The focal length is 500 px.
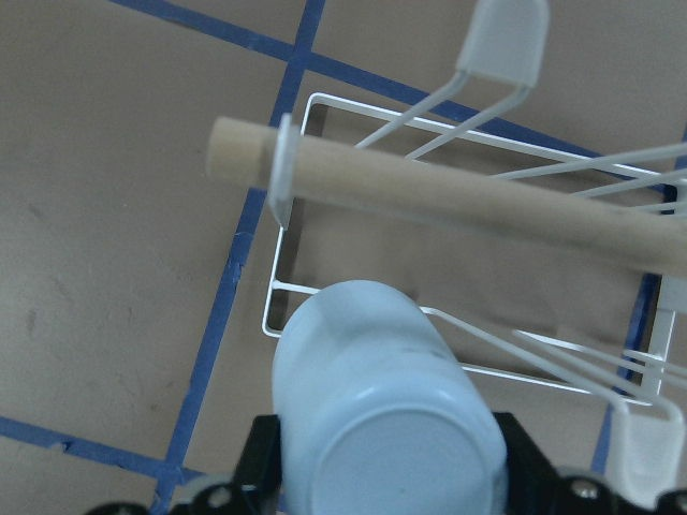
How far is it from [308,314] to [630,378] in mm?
212

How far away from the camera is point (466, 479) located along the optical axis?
12.9cm

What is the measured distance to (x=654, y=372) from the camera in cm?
29.2

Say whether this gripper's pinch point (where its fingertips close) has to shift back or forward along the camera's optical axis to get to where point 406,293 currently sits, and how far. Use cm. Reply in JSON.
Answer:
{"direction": "forward", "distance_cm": 12.1}

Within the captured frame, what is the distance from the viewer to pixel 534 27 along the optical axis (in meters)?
0.12

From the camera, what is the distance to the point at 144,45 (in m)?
0.27

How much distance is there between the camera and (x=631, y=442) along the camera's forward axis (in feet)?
0.43

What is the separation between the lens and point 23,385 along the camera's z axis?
26.4cm

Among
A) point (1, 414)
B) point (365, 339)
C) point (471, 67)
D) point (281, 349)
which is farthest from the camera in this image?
point (1, 414)

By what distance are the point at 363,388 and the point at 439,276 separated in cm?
16.2

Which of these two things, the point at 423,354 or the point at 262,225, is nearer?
the point at 423,354

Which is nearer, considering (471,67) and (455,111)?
(471,67)

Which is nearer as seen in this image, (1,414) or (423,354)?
(423,354)

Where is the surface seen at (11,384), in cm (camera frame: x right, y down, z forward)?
(-17.8, 6.8, 26.4)

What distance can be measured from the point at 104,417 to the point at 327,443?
0.628 feet

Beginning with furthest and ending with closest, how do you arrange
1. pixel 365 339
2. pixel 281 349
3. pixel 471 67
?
pixel 281 349 > pixel 365 339 > pixel 471 67

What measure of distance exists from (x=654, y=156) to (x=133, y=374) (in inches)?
12.70

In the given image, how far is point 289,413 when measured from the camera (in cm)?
15.1

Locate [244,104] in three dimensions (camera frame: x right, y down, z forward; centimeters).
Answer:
(-5.6, -8.4, 27.3)

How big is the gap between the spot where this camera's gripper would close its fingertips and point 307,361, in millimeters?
34

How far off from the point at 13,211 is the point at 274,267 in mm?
141

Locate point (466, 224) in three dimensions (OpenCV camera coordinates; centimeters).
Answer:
(2.6, -0.7, 10.8)

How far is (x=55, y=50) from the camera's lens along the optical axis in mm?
264

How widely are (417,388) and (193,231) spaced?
18.2cm

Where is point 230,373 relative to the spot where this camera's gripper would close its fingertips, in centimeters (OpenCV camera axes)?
(-7.5, 0.6, 11.4)

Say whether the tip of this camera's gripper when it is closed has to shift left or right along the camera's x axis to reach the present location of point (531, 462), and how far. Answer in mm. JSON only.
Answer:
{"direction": "right", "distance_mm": 33}

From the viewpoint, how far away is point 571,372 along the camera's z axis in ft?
0.95
